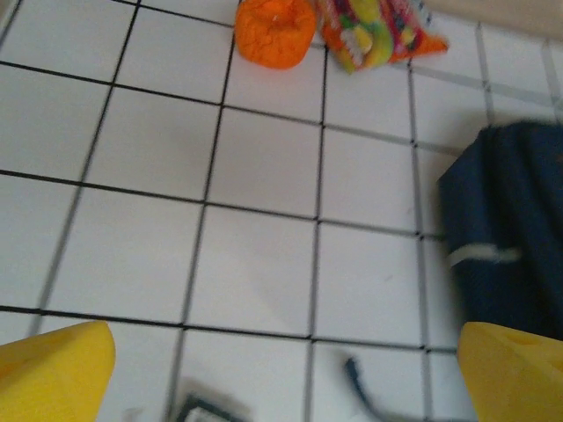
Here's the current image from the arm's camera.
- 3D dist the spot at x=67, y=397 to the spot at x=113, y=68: 0.319m
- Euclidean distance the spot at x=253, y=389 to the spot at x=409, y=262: 0.172m
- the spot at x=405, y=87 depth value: 0.383m
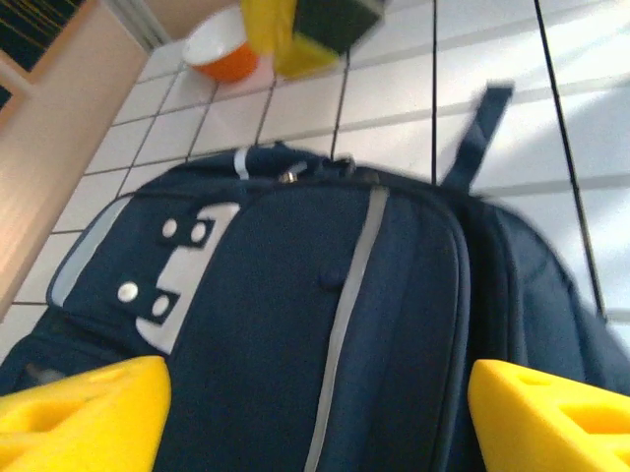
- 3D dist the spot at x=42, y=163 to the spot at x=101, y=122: 0.131m
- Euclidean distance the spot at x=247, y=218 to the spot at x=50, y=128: 0.487m
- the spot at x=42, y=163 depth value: 0.554m
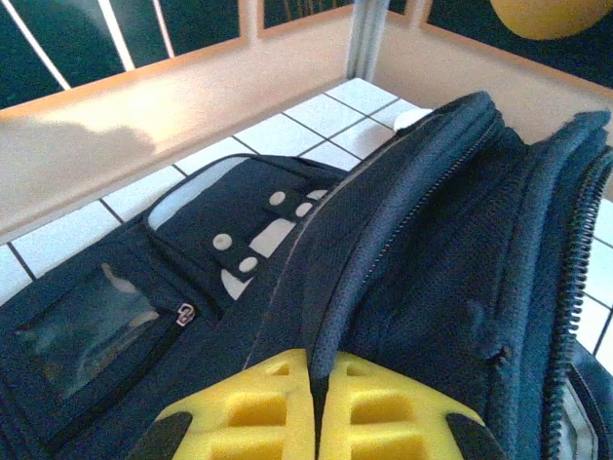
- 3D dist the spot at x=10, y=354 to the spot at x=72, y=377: 0.050m
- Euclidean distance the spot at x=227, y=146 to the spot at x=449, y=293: 0.492m
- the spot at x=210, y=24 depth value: 0.484m
